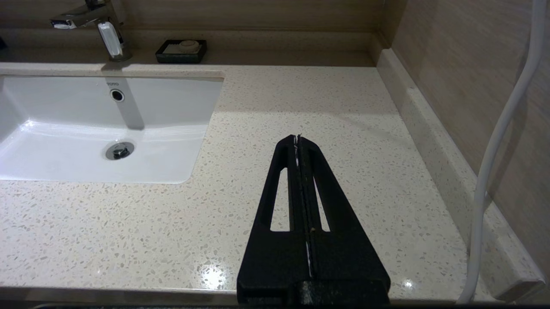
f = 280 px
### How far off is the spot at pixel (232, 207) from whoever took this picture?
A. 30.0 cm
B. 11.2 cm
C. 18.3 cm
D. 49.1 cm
A

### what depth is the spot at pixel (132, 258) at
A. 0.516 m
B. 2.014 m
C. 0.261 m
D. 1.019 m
C

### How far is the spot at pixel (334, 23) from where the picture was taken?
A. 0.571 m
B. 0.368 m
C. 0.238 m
A

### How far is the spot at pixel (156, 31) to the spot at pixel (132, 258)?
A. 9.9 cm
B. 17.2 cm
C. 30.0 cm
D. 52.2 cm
D

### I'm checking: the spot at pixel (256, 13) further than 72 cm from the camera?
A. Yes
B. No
B

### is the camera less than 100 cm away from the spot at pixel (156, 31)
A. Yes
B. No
A

